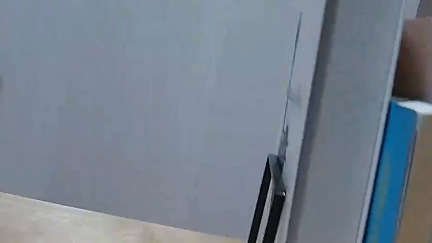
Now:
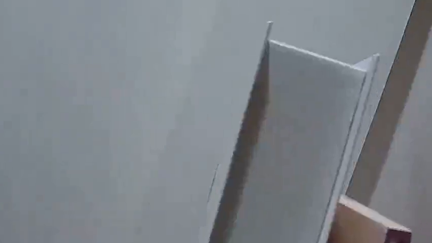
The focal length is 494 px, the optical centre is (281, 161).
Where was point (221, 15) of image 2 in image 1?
out of view
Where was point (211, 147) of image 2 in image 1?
[263, 62]
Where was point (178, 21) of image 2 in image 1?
out of view
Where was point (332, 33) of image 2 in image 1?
out of view
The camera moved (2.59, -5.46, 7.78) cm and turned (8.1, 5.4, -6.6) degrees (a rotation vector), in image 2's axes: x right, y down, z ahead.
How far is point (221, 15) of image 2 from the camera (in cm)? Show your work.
Match in image 1: out of view, so can't triangulate
Depth ≈ 128.5 cm
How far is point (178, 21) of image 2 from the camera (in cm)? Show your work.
Match in image 1: out of view, so can't triangulate
Depth ≈ 142.1 cm
